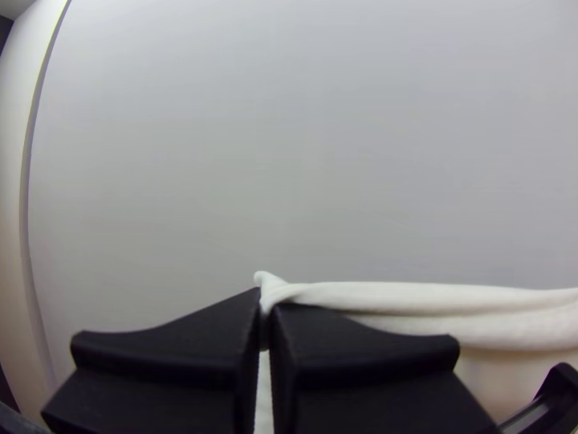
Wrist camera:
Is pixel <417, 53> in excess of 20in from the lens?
No.
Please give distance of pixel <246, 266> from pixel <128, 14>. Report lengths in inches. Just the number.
20.9
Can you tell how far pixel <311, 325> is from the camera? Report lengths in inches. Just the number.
2.4
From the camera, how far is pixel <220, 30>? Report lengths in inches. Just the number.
13.3
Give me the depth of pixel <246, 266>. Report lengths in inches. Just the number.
13.5
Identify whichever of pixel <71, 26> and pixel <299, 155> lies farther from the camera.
pixel <71, 26>
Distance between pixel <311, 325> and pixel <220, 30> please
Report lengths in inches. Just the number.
16.8
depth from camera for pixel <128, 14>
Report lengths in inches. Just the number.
14.6
